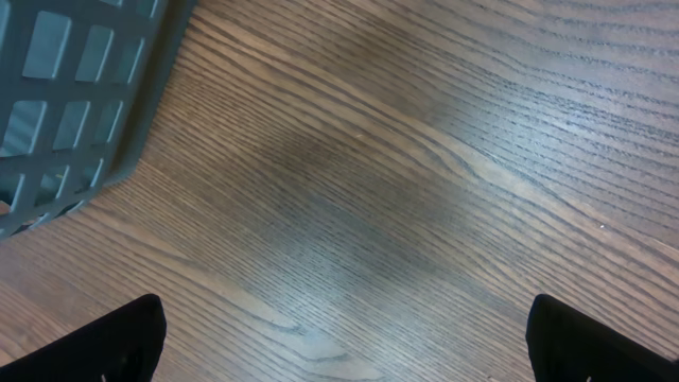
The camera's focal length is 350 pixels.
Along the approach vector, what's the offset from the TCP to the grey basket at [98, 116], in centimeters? Approx. 10.9 cm.
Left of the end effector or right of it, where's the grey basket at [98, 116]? Left.
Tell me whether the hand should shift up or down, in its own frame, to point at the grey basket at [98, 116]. Up.
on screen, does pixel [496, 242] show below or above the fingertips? Above.
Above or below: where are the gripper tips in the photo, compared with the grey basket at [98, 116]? Below.
